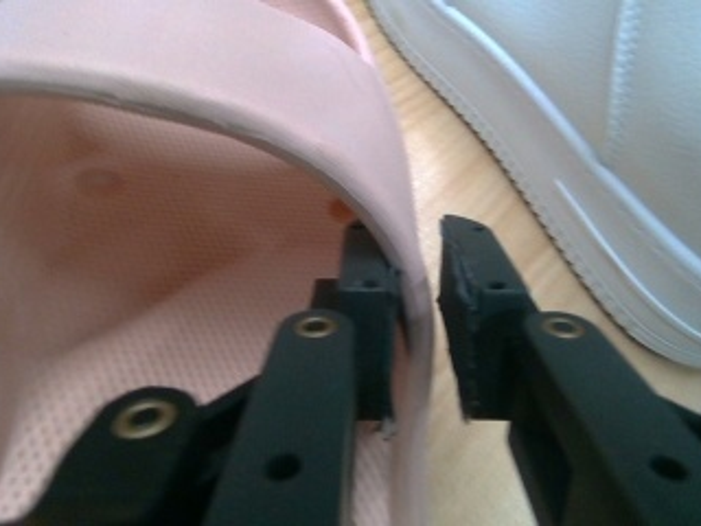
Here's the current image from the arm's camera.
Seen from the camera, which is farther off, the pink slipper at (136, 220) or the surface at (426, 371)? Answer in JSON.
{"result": "pink slipper at (136, 220)"}

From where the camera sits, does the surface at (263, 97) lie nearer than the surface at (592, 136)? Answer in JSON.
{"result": true}

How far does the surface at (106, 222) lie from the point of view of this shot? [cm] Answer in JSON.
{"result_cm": 12}

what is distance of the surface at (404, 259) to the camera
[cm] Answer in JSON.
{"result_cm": 9}

